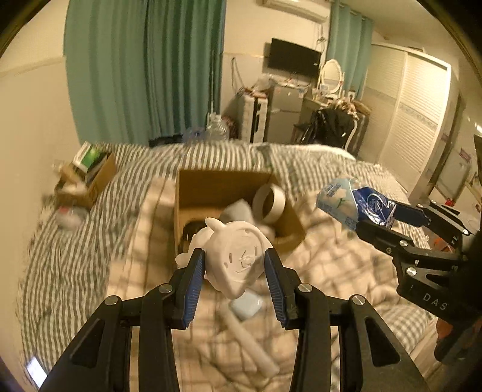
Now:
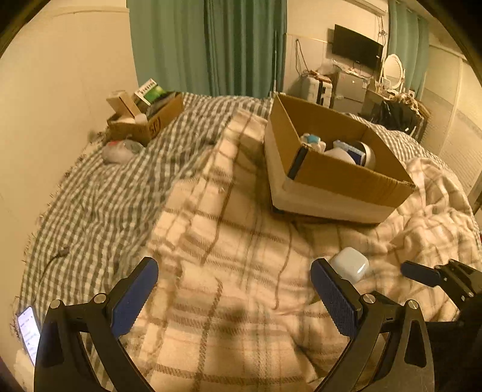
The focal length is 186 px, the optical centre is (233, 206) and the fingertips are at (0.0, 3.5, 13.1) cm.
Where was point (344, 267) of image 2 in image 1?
[238, 308]
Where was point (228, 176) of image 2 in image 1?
[144, 254]
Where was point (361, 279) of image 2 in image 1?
[255, 314]
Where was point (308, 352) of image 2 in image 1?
[218, 367]
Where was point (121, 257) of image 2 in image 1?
[90, 311]
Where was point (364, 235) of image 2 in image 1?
[259, 279]
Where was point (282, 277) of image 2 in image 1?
[195, 318]
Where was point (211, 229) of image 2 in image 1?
[139, 293]
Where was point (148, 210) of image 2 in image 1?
[100, 277]
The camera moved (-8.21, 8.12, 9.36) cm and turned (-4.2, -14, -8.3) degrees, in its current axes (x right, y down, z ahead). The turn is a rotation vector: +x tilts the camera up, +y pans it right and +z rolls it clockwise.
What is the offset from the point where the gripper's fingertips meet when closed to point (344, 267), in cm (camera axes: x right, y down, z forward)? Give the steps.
Same point in image 1: (238, 308)
Lens distortion: too large to triangulate
Depth by eye ≈ 19.2 cm
Right of the camera ≈ 13.7 cm
Down from the camera ≈ 7.5 cm
Offset = (right, down, depth) - fingertips = (13.7, 7.5, 19.2) - (0.0, 3.5, 13.1) = (13.7, 4.0, 6.1) cm
Between the fingers? no
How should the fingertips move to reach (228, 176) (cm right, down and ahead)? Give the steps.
Same point in image 1: (144, 254)
Lens distortion: too large to triangulate
Depth by eye ≈ 23.3 cm
Right of the camera = (x - centre x) × depth / focal length = (228 - 233) × 23.3 / 186 = -0.6 cm
Down from the camera = (y - centre y) × depth / focal length = (176 - 206) × 23.3 / 186 = -3.8 cm
Offset = (right, down, depth) - fingertips = (-0.6, -3.8, 23.3) - (0.0, 3.5, 13.1) = (-0.6, -7.3, 10.2) cm
Between the fingers? no
